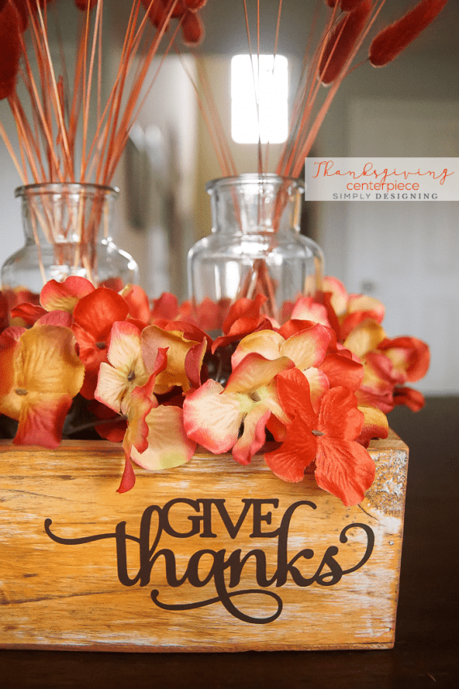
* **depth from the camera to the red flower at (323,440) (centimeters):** 31.5
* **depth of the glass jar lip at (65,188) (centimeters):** 40.0
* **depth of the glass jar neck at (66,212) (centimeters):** 40.6
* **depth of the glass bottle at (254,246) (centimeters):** 41.8
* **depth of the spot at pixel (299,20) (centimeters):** 42.2
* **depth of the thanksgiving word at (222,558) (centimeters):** 33.2
